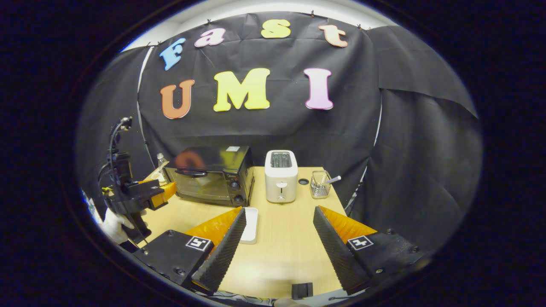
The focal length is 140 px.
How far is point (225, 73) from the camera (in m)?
0.67
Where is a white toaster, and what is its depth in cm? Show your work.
Position in the image: (281, 165)
Edges: (265, 176), (297, 176)
Apparent size = 297 - 265 = 32 px
True size ≈ 11.0 cm
Distance = focal length * true size / apparent size = 140 * 11.0 / 32 = 48.1 cm
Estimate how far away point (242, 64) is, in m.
0.64
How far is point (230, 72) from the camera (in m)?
0.67
